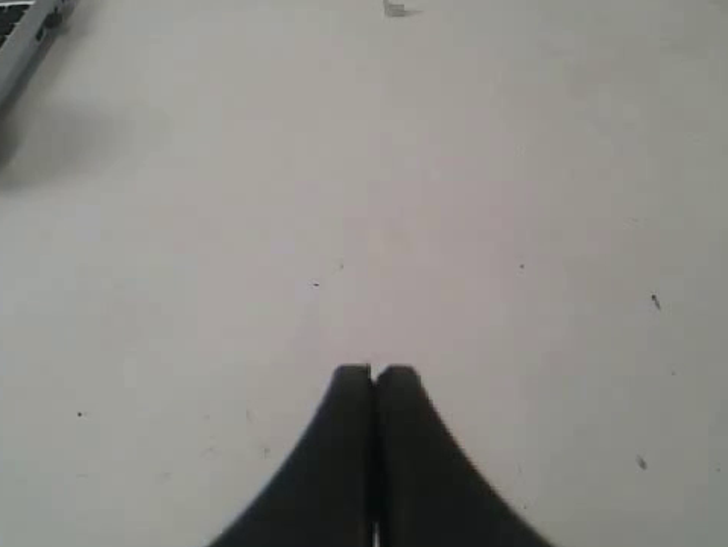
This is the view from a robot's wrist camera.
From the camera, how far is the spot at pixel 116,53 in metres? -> 0.496
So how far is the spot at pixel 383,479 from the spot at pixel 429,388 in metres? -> 0.199
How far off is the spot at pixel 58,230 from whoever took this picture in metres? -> 0.368
